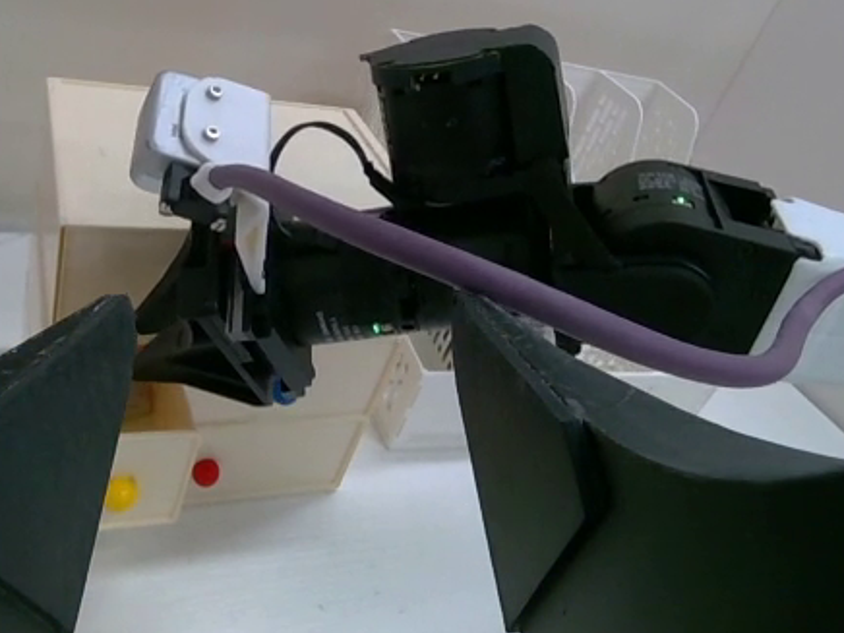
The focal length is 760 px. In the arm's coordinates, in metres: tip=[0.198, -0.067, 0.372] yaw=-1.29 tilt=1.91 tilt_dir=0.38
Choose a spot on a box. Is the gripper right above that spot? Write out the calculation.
Box: at (331, 432)
Going straight down, the gripper lands: below the picture
Gap right in the picture ≈ 0.096 m
Gap up in the picture ≈ 0.270 m
Picture right, in the arm's axes = (cos(yaw), sin(yaw)) = (cos(-1.29), sin(-1.29)) = (0.277, -0.961)
Picture up, in the arm's axes = (-sin(yaw), cos(yaw)) = (0.961, 0.277)
Move = gap right * picture right + gap up * picture up = 0.096 * (0.277, -0.961) + 0.270 * (0.961, 0.277) = (0.286, -0.017) m
Target = tip + move = (0.198, -0.067) + (0.286, -0.017) = (0.484, -0.084) m
Distance to move = sqrt(0.286^2 + (-0.017)^2) = 0.287 m
Lined up (within 0.02 m)? 0.287 >= 0.02, so no
